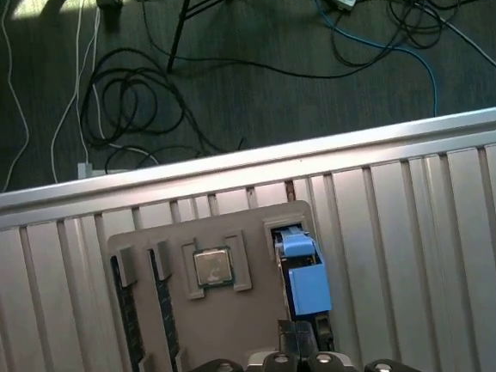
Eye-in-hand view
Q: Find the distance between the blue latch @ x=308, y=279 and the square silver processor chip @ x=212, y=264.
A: 16.0 centimeters
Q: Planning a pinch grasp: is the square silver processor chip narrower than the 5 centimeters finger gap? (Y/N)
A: Y
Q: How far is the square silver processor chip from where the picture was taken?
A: 32.7 centimeters
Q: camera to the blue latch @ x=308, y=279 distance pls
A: 18.8 centimeters
